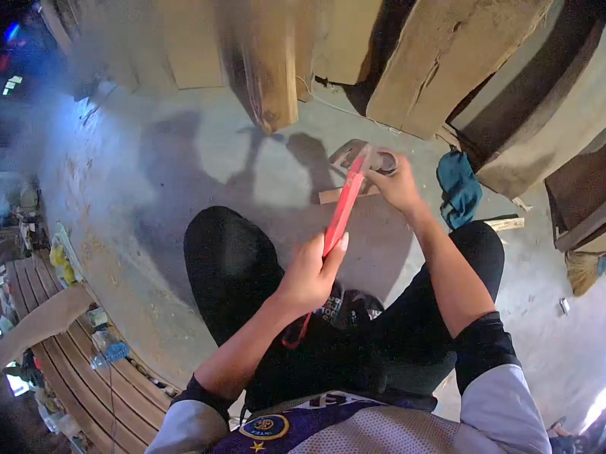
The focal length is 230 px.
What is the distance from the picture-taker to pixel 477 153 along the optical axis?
1.716ft

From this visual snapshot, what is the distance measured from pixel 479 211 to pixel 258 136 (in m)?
0.76

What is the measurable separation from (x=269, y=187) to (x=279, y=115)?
0.738 ft

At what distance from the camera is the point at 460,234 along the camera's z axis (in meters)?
0.37

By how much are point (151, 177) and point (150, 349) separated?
0.82m

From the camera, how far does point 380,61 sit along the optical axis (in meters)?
0.45

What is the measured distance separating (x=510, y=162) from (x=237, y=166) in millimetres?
834

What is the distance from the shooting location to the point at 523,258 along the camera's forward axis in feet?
1.83

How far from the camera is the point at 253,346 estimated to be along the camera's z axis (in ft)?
0.94

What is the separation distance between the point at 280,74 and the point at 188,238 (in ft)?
1.40

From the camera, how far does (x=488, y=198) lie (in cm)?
57.1

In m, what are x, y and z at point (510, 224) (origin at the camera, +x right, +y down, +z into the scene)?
(0.686, -0.013, 0.547)

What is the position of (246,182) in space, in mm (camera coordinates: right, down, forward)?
(-183, -144, 739)

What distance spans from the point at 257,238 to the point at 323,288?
0.588 feet

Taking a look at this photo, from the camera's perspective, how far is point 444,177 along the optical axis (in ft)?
2.00

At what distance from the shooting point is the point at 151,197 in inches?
32.94

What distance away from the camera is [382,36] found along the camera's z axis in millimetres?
383

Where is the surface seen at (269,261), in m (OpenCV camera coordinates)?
(-0.060, 0.062, 0.416)
